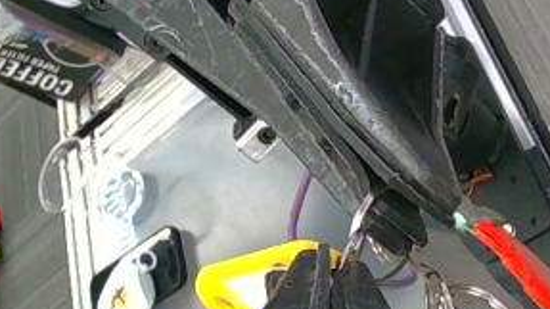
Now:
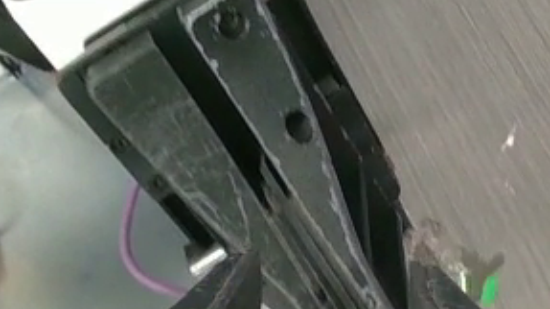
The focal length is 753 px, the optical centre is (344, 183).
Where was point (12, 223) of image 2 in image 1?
[207, 232]
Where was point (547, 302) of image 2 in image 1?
out of view
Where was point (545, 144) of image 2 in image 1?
out of view
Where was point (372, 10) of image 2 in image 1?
out of view
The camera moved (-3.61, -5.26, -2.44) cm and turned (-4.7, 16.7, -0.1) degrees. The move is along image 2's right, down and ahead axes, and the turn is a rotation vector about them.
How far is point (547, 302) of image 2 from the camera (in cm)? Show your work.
In image 1: out of view, so can't triangulate
Estimated depth ~ 55.3 cm
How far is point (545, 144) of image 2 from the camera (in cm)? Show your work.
In image 1: out of view, so can't triangulate
Estimated depth ~ 57.7 cm
